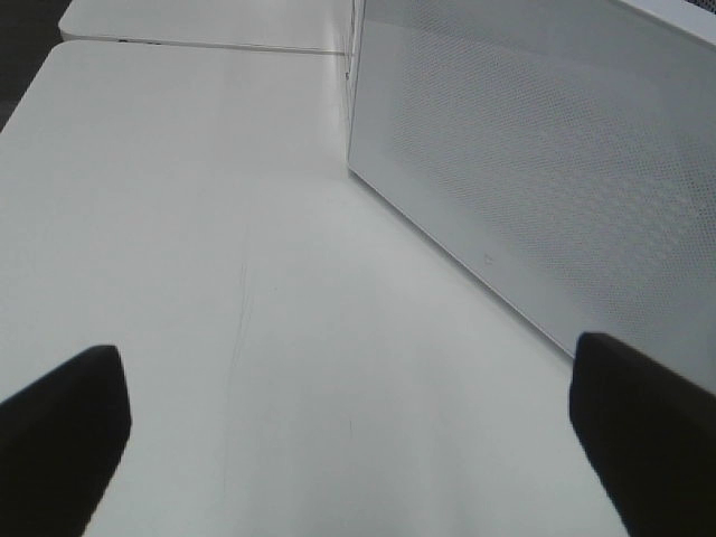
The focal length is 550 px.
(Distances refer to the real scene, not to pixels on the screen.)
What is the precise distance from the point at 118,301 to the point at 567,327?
13.38 inches

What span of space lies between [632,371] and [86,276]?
429 millimetres

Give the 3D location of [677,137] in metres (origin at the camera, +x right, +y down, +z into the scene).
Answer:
(0.165, -0.055, 0.286)

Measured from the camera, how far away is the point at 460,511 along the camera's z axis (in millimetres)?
338

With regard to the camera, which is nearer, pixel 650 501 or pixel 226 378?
pixel 650 501

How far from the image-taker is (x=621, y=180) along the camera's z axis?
1.052 ft

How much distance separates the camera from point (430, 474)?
13.82 inches

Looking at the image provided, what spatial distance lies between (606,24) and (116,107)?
0.491m

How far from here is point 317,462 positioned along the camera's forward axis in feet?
1.153

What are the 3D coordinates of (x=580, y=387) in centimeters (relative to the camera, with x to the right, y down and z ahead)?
(4.8, 3.1, 11.9)

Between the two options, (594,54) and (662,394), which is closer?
(662,394)

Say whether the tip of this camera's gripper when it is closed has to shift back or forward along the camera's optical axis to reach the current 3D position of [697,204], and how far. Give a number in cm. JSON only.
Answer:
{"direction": "forward", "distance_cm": 17.1}

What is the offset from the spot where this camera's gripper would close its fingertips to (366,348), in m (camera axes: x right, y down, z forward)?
(0.008, 0.046, 0.289)

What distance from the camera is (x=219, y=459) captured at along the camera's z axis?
34.9 centimetres

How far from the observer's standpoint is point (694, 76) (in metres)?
0.268

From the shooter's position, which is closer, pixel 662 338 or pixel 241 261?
pixel 662 338

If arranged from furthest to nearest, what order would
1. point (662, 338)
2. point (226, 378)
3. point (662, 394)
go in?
point (226, 378), point (662, 338), point (662, 394)

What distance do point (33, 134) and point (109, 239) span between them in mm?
178

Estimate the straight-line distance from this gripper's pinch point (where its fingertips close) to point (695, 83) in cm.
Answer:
24.6

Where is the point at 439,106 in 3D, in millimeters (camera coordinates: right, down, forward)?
(62, -102, 409)

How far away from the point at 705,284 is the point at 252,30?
23.97 inches

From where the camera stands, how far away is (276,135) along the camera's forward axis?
1.894 feet

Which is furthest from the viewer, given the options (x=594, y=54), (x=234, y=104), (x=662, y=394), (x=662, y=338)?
(x=234, y=104)

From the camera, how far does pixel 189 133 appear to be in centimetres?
57.1

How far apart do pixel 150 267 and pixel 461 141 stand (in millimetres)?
265

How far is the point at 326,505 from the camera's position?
1.099 feet

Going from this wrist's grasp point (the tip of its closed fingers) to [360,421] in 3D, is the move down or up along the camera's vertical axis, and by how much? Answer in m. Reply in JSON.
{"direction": "down", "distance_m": 0.087}
